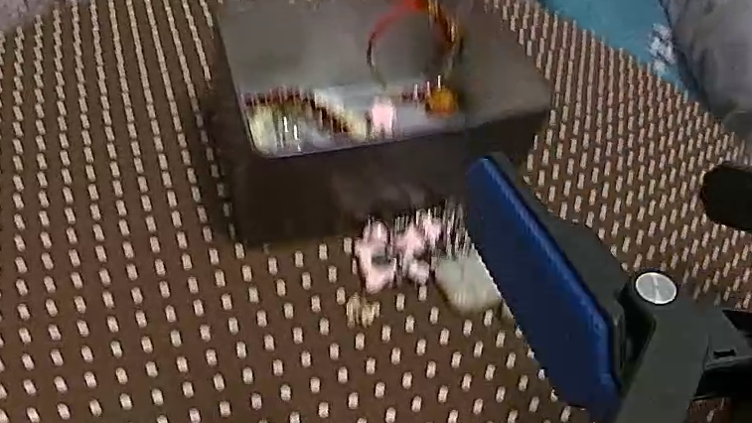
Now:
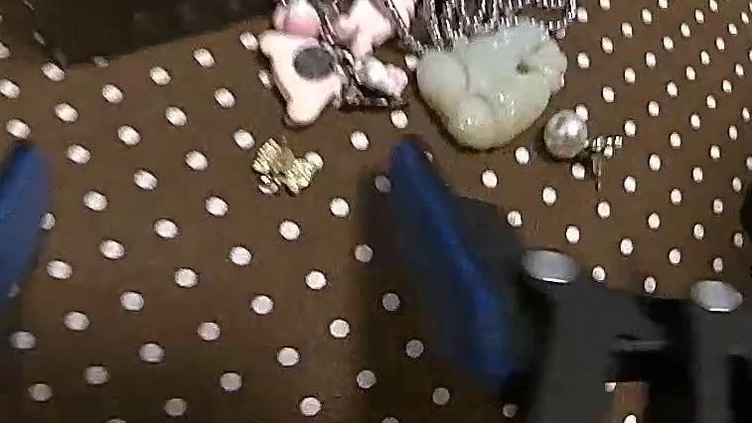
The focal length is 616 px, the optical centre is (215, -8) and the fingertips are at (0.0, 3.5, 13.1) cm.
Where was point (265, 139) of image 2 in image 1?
[352, 297]
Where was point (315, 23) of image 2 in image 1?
[384, 238]
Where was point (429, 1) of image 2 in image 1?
[448, 231]
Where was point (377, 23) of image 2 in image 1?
[418, 242]
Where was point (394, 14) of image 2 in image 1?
[427, 238]
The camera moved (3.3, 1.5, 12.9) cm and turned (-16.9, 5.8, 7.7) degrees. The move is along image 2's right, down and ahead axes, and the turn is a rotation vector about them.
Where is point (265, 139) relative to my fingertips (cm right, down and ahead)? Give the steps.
Same point in image 1: (352, 297)
Lens distortion: too large to triangulate
Depth ≈ 13.5 cm
Right of the camera = (x - centre x) × depth / focal length = (265 - 215) × 13.5 / 616 = 1.1 cm
Down from the camera = (y - centre y) × depth / focal length = (139 - (-8)) × 13.5 / 616 = 3.2 cm
From the fingertips = (right, down, depth) - fingertips = (1.1, 3.2, 13.5) - (0.0, 3.5, 13.1) = (1.1, -0.3, 0.4) cm
Between the fingers? yes
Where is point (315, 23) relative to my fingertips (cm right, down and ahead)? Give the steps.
Same point in image 1: (384, 238)
Lens distortion: too large to triangulate
Depth ≈ 14.5 cm
Right of the camera = (x - centre x) × depth / focal length = (315 - 215) × 14.5 / 616 = 2.4 cm
Down from the camera = (y - centre y) × depth / focal length = (23 - (-8)) × 14.5 / 616 = 0.7 cm
From the fingertips = (right, down, depth) - fingertips = (2.4, 0.7, 14.5) - (0.0, 3.5, 13.1) = (2.4, -2.8, 1.4) cm
Between the fingers? no
